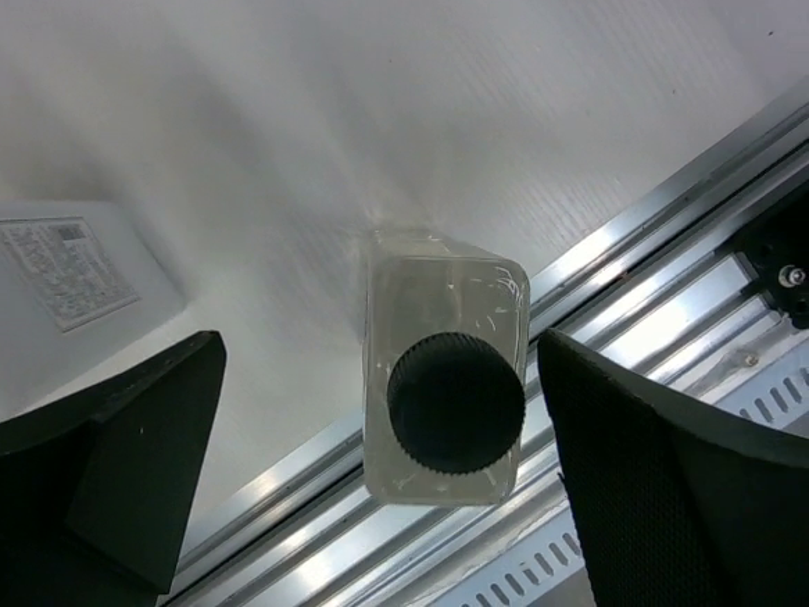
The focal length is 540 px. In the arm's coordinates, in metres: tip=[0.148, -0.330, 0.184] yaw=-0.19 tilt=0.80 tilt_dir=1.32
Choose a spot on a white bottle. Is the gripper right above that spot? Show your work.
White bottle: at (36, 288)
Going straight down, the gripper lands at: (375, 344)
Error right in the image ≈ -0.119 m
Error up in the image ≈ 0.013 m
Image right, in the arm's axes = (cos(yaw), sin(yaw)) = (cos(-0.19), sin(-0.19)) = (0.982, -0.189)
Image up, in the arm's axes = (-sin(yaw), cos(yaw)) = (0.189, 0.982)
Move = error right × image right + error up × image up = -0.119 × (0.982, -0.189) + 0.013 × (0.189, 0.982) = (-0.114, 0.035) m
Goal = tip + move = (0.148, -0.330) + (-0.114, 0.035) = (0.034, -0.295) m
Length of the move = √((-0.114)² + 0.035²) = 0.119 m
Lined up (within 0.02 m)? 0.119 ≥ 0.02, so no
